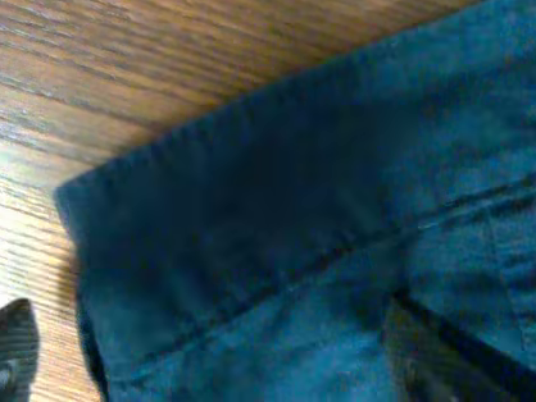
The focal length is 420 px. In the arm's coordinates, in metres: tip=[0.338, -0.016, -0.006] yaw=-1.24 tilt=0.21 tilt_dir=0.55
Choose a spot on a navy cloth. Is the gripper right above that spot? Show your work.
Navy cloth: pixel (410, 170)
Going straight down, the gripper lands at: (210, 319)
Error right in the picture: about 0.041 m
Error up in the picture: about 0.036 m
Picture right, in the arm's axes = (cos(yaw), sin(yaw)) = (cos(-1.24), sin(-1.24)) = (0.325, -0.946)
Picture up, in the arm's axes = (-sin(yaw), cos(yaw)) = (0.946, 0.325)
Move = error right * picture right + error up * picture up = 0.041 * (0.325, -0.946) + 0.036 * (0.946, 0.325) = (0.047, -0.027) m
Goal = tip + move = (0.338, -0.016) + (0.047, -0.027) = (0.385, -0.043) m
Distance to move = sqrt(0.047^2 + (-0.027)^2) = 0.054 m
Lined up (within 0.02 m)? 0.054 >= 0.02, so no
